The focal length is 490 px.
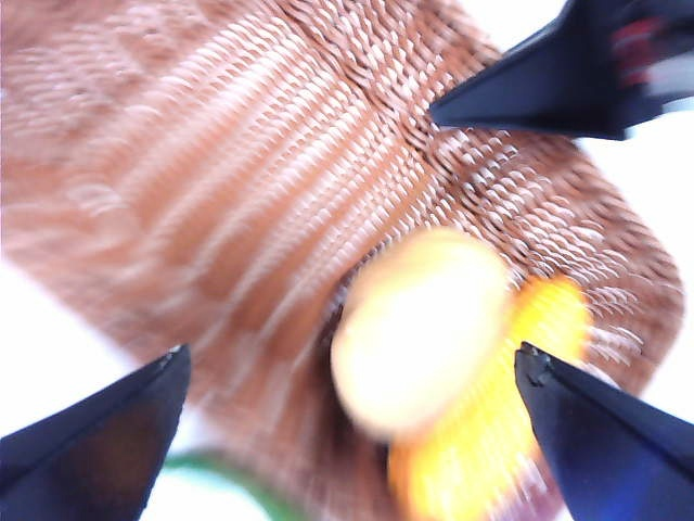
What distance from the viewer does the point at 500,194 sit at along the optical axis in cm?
26.2

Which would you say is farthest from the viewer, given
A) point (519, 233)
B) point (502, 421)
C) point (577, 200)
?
point (519, 233)

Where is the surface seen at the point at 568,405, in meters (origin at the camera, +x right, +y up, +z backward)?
(0.043, -0.029, -0.101)

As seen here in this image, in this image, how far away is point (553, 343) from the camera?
22.8 cm

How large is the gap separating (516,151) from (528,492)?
0.164 metres

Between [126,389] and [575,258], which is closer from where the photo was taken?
[126,389]

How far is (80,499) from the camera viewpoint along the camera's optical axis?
0.077 m

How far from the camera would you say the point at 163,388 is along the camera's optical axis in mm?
107

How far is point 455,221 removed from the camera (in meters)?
0.268

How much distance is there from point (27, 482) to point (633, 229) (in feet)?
0.838

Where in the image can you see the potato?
[418,326]

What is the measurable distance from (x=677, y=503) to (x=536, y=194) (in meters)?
0.201

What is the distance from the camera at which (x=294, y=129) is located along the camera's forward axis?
249 millimetres

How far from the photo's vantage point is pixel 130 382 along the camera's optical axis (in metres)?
0.103

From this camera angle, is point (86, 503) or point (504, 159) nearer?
point (86, 503)

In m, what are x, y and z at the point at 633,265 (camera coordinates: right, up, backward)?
(0.142, -0.002, -0.252)

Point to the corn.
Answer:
(510,402)

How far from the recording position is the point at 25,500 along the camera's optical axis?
69 millimetres

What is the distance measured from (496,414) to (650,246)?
0.114 m
